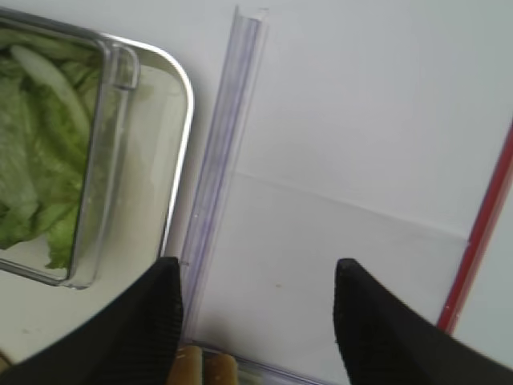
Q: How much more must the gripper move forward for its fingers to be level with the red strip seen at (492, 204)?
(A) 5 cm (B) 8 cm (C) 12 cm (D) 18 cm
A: C
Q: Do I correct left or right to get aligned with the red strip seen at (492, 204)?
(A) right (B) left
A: A
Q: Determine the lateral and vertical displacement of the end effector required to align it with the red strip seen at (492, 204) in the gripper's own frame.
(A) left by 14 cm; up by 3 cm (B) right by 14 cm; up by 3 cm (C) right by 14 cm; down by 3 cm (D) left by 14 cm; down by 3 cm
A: C
